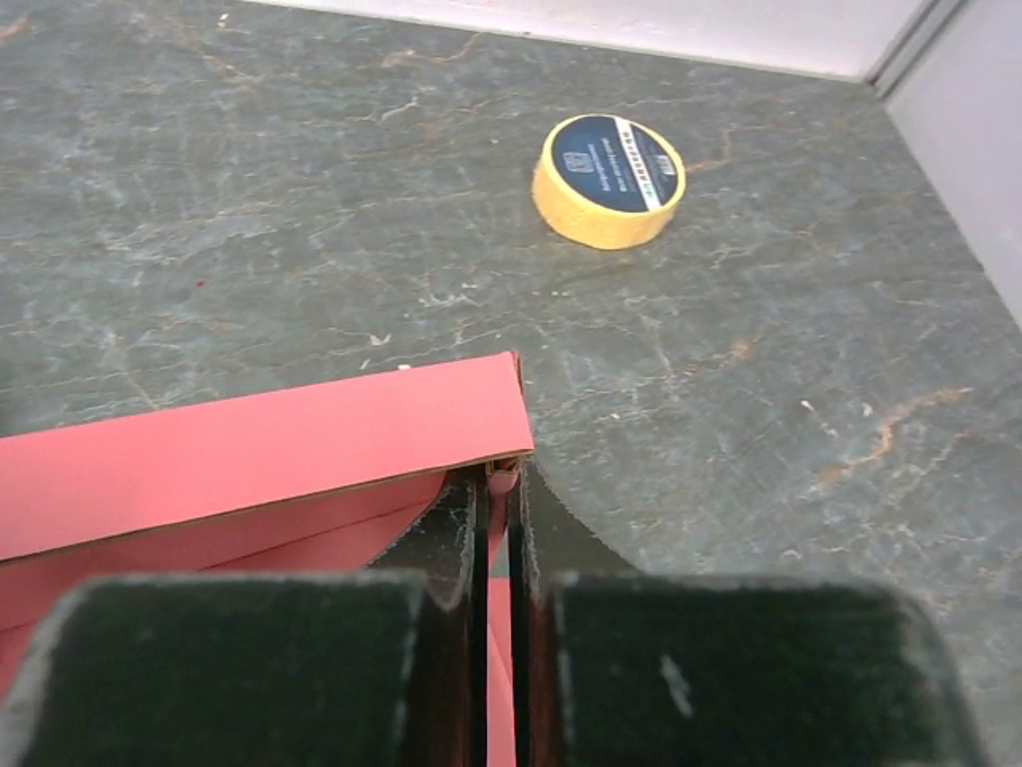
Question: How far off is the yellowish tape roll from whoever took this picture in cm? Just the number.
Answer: 42.8

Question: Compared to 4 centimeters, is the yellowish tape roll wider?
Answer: yes

